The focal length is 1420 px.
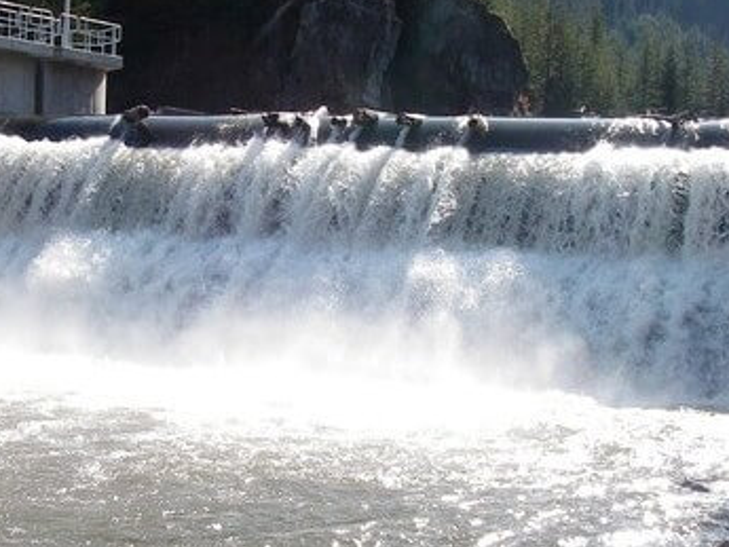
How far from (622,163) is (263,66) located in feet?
105

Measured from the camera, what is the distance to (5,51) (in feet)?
81.5

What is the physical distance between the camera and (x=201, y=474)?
1046cm

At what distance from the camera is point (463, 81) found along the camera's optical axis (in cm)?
5028

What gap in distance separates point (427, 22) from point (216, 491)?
138 ft

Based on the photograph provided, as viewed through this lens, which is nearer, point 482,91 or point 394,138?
point 394,138

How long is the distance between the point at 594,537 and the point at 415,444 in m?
2.95

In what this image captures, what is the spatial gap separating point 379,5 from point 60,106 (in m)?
21.1

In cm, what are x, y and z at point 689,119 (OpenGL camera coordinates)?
(398, 189, -1759)

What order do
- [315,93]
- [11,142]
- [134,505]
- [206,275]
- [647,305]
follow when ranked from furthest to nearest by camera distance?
[315,93], [11,142], [206,275], [647,305], [134,505]

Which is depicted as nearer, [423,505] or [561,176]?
[423,505]

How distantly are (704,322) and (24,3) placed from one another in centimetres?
3236

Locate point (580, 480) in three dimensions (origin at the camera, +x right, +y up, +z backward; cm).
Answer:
(156, -150, -1046)

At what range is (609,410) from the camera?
1343 cm

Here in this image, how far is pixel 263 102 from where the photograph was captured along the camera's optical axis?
47.3 meters

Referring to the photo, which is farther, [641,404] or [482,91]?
[482,91]

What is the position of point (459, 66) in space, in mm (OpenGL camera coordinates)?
(3356, 7327, -50258)

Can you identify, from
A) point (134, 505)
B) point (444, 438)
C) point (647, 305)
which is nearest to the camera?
point (134, 505)

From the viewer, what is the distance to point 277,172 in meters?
18.9

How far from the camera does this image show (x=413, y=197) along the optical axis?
17.6 metres

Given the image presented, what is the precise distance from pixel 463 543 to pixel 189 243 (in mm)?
10578

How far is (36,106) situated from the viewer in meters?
26.1

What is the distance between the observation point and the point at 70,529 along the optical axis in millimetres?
8924
